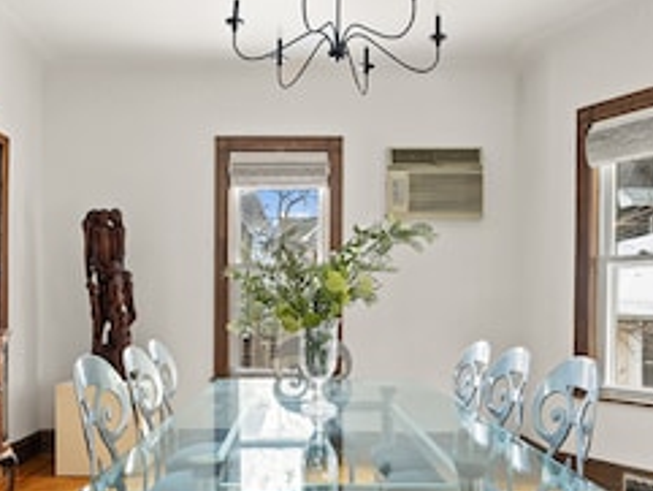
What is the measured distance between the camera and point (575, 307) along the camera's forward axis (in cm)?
436

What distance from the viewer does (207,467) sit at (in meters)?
1.72

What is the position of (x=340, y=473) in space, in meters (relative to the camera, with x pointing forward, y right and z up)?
(1.67, 0.04, -0.58)

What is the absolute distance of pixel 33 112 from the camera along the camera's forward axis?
16.4ft

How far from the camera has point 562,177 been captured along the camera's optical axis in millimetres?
4581

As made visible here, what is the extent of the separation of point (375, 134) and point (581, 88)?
145 centimetres

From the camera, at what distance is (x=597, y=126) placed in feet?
14.2

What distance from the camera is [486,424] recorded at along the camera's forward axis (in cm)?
229

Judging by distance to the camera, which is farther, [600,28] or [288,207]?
[288,207]

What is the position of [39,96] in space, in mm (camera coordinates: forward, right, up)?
(5113, -2031, 1026)

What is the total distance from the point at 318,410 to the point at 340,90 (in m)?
3.14

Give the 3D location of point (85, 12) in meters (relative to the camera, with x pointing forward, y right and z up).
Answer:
(4.43, -1.46, 1.39)

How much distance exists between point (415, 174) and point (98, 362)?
3.26 meters

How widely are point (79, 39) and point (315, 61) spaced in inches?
62.8

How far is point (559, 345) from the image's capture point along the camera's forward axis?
177 inches

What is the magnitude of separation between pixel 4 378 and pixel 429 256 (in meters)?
2.90

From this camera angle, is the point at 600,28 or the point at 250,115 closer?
the point at 600,28

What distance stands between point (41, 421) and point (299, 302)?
3.22 m

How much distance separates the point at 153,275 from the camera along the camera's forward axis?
5090 millimetres

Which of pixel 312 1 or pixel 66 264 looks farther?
pixel 66 264

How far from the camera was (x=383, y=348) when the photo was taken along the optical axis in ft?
16.5
